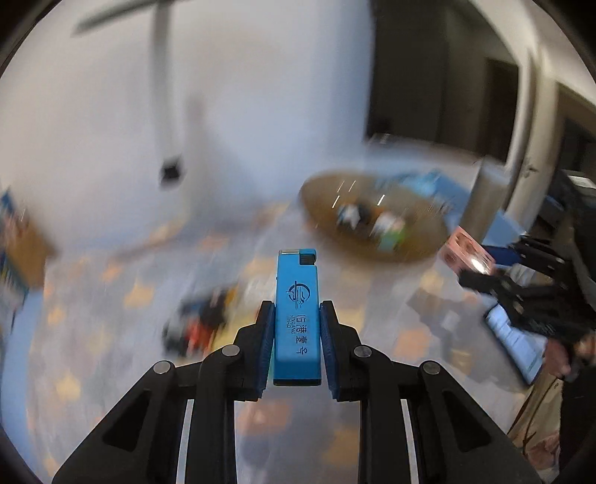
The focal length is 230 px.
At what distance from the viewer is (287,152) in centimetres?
43.5

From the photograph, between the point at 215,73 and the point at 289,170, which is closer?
the point at 215,73

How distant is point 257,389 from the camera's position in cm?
6.6

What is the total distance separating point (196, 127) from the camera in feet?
1.086

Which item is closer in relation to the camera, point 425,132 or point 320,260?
point 320,260

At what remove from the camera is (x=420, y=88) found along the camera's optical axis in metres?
0.334

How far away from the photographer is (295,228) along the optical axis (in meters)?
0.408

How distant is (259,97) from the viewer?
342 mm

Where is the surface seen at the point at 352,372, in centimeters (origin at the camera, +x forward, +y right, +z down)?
(7.1, 2.0, 4.4)

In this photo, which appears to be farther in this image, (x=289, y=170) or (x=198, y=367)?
(x=289, y=170)

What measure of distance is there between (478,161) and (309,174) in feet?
2.978

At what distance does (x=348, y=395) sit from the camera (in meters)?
0.065

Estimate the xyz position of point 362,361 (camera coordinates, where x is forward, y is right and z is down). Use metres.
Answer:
(0.072, 0.024, 0.040)

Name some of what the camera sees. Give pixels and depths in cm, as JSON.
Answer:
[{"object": "patterned table", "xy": [112, 283], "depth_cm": 27.3}, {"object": "blue lighter", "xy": [297, 317], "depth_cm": 11.3}]

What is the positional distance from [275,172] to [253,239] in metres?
0.164

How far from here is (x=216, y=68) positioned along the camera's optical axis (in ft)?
0.911

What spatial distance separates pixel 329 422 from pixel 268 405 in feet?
0.203
